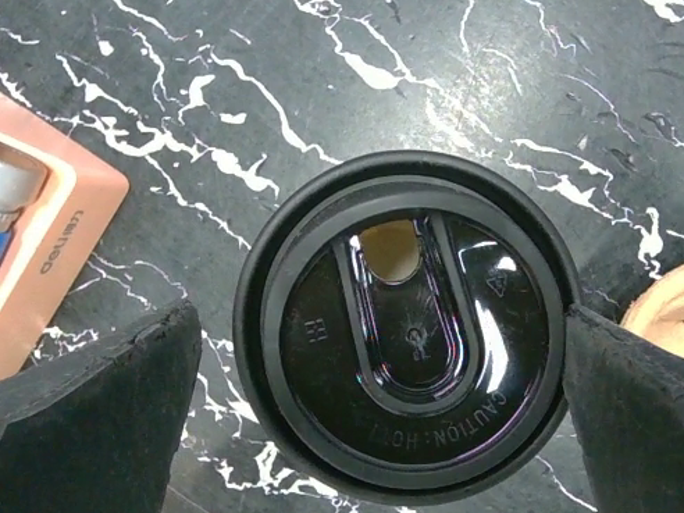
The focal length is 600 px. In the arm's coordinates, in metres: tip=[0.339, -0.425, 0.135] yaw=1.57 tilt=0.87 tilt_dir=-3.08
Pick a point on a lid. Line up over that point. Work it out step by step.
Lid: at (408, 284)
Going straight down, the gripper lands at: (377, 316)
Gap right in the picture ≈ 0.008 m
Gap up in the picture ≈ 0.008 m
Picture right, in the arm's axes = (cos(yaw), sin(yaw)) = (cos(1.57), sin(1.57)) = (0.001, 1.000)
Picture up, in the arm's axes = (-sin(yaw), cos(yaw)) = (-1.000, 0.001)
Move = gap right * picture right + gap up * picture up = 0.008 * (0.001, 1.000) + 0.008 * (-1.000, 0.001) = (-0.008, 0.008) m
Goal = tip + move = (0.339, -0.425) + (-0.008, 0.008) = (0.331, -0.417) m
Length of the move = sqrt((-0.008)^2 + 0.008^2) = 0.011 m
Lined up before the move (within 0.02 m)? 0.011 < 0.02, so yes
